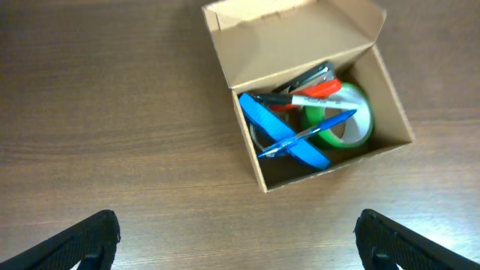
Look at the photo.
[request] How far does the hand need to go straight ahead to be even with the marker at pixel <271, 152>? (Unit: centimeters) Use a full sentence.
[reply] The gripper's remaining advance to be level with the marker at pixel <271, 152> is 19.7 centimeters.
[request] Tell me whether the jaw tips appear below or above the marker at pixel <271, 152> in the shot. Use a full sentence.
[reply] In the shot, the jaw tips are below the marker at pixel <271, 152>.
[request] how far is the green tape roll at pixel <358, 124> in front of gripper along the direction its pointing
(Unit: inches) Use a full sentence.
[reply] The fingertips would come level with the green tape roll at pixel <358, 124> after a forward move of 9.9 inches.
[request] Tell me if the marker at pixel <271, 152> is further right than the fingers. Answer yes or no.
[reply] Yes
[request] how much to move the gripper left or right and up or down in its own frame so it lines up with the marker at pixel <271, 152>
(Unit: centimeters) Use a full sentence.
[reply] To center the marker at pixel <271, 152> on the tool axis, the gripper moves 3.9 centimeters to the right and 8.3 centimeters down.
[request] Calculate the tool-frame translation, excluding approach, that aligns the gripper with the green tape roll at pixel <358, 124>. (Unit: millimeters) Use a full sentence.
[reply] The alignment correction needed for the green tape roll at pixel <358, 124> in the tool frame is 171 millimeters to the right and 68 millimeters down.
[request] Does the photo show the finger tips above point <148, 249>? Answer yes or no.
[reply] Yes.
